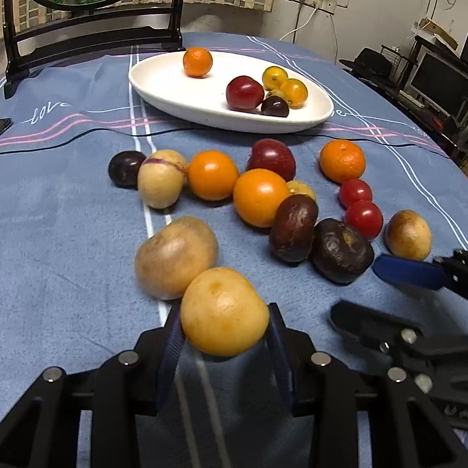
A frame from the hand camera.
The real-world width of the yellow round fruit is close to 1.4 inches.
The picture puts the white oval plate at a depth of 11.5 inches.
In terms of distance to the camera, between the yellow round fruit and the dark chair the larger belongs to the dark chair.
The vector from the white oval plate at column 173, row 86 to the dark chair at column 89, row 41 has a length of 10.9 inches.
